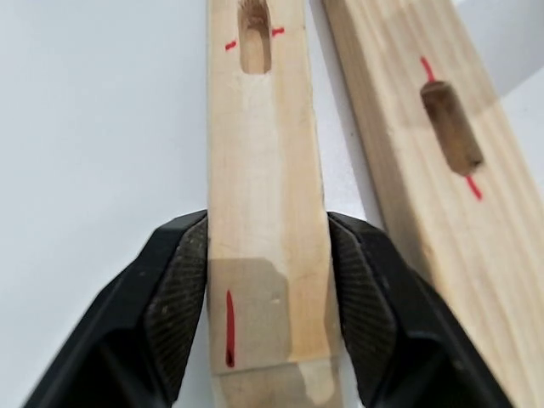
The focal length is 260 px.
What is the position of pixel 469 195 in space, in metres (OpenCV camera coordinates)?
(0.068, -0.006, 0.088)

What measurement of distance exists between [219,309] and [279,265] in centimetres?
2.3

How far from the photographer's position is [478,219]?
0.284ft

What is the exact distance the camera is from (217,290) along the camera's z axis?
0.08m

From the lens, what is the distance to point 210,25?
10.9cm

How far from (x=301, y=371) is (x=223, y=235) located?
4.7 cm

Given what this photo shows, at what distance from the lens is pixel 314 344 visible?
0.247 ft

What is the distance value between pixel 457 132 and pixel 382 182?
0.03 meters

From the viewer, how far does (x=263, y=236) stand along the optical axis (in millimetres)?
84

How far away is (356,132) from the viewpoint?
119mm

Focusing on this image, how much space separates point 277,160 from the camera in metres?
0.09

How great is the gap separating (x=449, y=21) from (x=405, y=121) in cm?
5.5

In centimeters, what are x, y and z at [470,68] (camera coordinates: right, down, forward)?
(7.9, -5.7, 10.1)

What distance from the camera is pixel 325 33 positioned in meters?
0.13

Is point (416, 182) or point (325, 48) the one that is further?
point (325, 48)

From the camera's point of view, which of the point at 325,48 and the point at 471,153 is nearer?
the point at 471,153

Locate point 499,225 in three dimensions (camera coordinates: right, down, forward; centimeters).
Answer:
(7.7, 0.5, 8.7)

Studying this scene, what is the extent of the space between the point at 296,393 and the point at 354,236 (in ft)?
0.16

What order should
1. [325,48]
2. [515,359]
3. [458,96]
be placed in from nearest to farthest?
[515,359]
[458,96]
[325,48]

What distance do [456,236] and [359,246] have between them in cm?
4.1

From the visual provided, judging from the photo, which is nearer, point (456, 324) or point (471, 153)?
point (456, 324)

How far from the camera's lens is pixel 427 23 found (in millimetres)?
107

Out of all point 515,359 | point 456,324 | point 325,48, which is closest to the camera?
point 456,324
